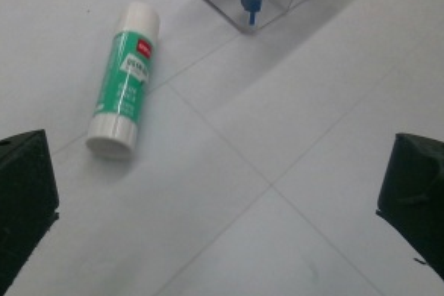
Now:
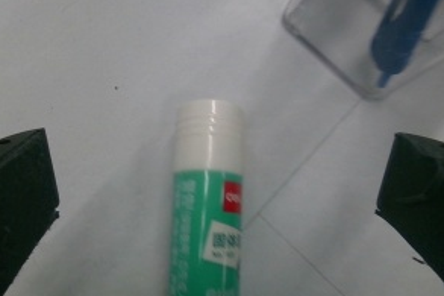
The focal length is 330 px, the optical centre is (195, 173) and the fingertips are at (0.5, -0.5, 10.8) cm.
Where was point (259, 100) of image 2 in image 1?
[175, 26]
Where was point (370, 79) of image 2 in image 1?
[246, 21]
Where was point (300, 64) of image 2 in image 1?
[204, 12]
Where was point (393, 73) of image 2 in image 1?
[255, 12]
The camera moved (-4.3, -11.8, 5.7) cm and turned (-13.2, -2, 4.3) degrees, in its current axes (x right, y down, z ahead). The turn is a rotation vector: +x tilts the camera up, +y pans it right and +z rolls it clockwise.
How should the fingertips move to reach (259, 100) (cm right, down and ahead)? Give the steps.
Same point in image 1: (175, 26)
Lens distortion: small
Corrected for the turn = (175, 26) rotated by (13.2, 2, -4.3) degrees = (169, -75)
Parallax in y = -75 - 100 = -175 px
Pixels from centre = -75 - 173 = -248 px
Depth = (focal length × move down - pixels from centre × move ahead) / parallax = (330 × (-11.8) - (-248) × 5.7) / (-175) = (-3894 - (-1413.6)) / (-175) = -2480.4 / (-175) = 14.2 cm
Right of the camera = (x - centre x) × depth / focal length = (259 - 195) × 14.2 / 330 = 2.8 cm
Down from the camera = (y - centre y) × depth / focal length = (100 - 173) × 14.2 / 330 = -3.1 cm
Offset = (right, down, depth) - fingertips = (2.8, -3.1, 14.2) - (0.5, -0.5, 10.8) = (2.3, -2.6, 3.4) cm
Between the fingers? no
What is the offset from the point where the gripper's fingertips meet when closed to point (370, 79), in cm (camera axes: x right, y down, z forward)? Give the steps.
Same point in image 1: (246, 21)
Lens distortion: small
Corrected for the turn = (246, 21) rotated by (13.2, 2, -4.3) degrees = (250, -90)
Parallax in y = -90 - 79 = -169 px
Pixels from centre = -90 - 173 = -263 px
Depth = (focal length × move down - pixels from centre × move ahead) / parallax = (330 × (-11.8) - (-263) × 5.7) / (-169) = (-3894 - (-1499.1)) / (-169) = -2394.9 / (-169) = 14.2 cm
Right of the camera = (x - centre x) × depth / focal length = (370 - 195) × 14.2 / 330 = 7.5 cm
Down from the camera = (y - centre y) × depth / focal length = (79 - 173) × 14.2 / 330 = -4.0 cm
Offset = (right, down, depth) - fingertips = (7.5, -4.0, 14.2) - (0.5, -0.5, 10.8) = (7.0, -3.5, 3.4) cm
Between the fingers? no
